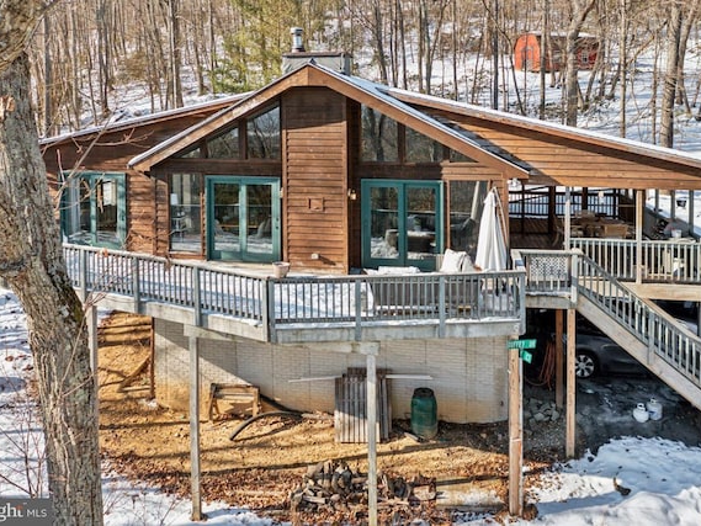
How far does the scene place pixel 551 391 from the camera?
15.4m

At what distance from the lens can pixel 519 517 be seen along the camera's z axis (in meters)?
11.6

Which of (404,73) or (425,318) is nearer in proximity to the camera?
(425,318)

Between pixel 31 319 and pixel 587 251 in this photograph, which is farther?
pixel 587 251

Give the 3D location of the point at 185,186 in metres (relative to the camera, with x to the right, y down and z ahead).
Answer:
(-3.45, -1.60, 15.53)

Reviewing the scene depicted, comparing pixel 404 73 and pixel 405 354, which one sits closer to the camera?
pixel 405 354

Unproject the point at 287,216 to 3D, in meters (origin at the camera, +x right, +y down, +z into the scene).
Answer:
(-1.24, -0.93, 14.69)

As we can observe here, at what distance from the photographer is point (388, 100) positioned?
45.1 ft

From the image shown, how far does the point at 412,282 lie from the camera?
11.5 meters

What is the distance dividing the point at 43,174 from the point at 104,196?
31.8ft

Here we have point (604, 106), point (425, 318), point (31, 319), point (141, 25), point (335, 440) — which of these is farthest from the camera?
point (141, 25)

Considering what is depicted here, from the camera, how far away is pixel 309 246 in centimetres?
1459

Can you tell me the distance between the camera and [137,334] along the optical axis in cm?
1850

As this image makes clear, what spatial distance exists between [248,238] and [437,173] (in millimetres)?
4120

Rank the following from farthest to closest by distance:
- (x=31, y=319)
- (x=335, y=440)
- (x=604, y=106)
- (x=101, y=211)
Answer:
(x=604, y=106)
(x=101, y=211)
(x=335, y=440)
(x=31, y=319)

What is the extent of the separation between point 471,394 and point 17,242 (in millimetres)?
9694

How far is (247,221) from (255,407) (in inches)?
148

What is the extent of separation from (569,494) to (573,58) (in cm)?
1759

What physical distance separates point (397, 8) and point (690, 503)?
33.6 meters

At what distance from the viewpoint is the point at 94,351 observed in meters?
13.3

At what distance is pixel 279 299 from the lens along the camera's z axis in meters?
12.7

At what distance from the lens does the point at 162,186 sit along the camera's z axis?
620 inches

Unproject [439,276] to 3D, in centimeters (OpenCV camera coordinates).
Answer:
(136, 21, 1135)
